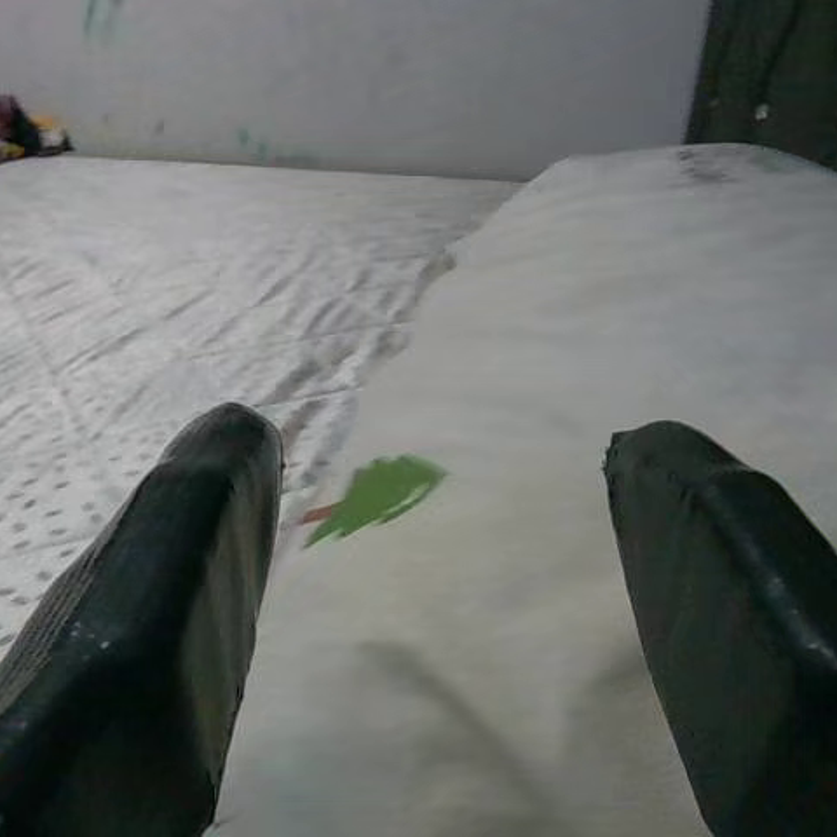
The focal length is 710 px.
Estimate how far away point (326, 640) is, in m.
0.181
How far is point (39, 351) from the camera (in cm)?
59.2
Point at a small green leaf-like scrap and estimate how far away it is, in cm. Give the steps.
Pixel: (374, 496)
Edges: (317, 523), (434, 464)
Size in pixels = √((434 - 317)² + (523 - 464)²) = 131 px
True size ≈ 4.4 cm
Depth = focal length · true size / size in pixels = 710 · 4.4 / 131 = 23.8 cm
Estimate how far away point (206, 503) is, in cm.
7.0
